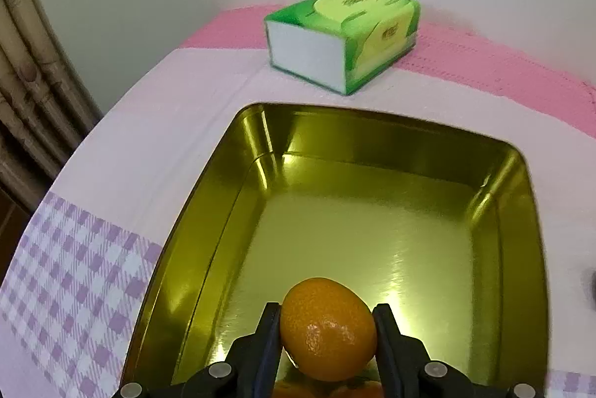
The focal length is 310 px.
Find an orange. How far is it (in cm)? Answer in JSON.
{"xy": [329, 334], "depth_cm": 9.9}
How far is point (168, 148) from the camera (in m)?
0.23
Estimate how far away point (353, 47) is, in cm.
20.6
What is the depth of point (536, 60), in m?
0.29
